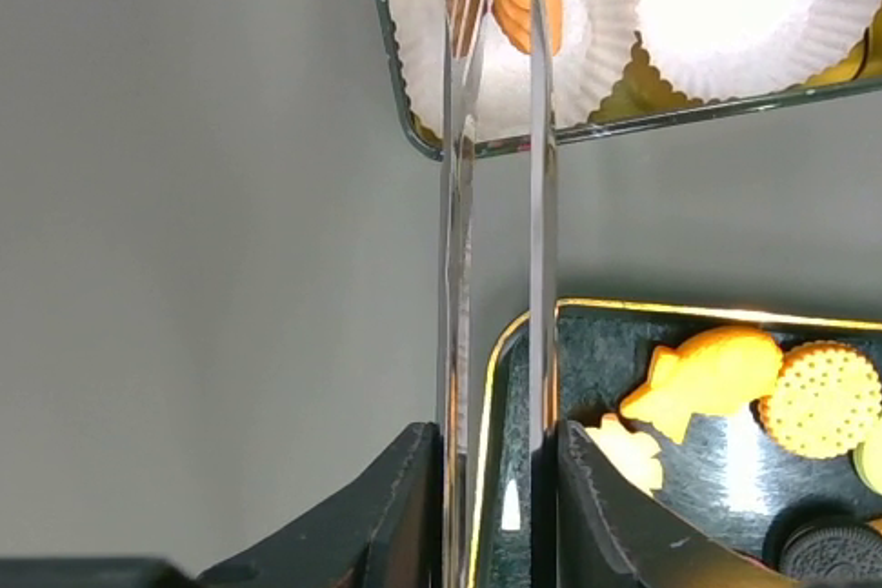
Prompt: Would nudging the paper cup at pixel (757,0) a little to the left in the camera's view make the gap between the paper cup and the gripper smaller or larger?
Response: Smaller.

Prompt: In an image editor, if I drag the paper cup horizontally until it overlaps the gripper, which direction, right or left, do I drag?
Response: Left.

